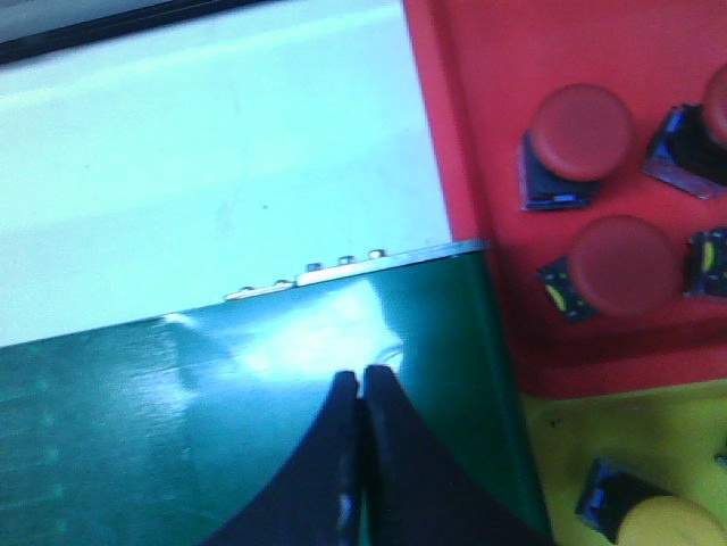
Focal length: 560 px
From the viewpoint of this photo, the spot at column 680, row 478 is 10.4 in away.
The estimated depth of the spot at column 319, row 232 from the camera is 12.0 in.
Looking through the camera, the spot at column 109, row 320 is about 12.4 in away.
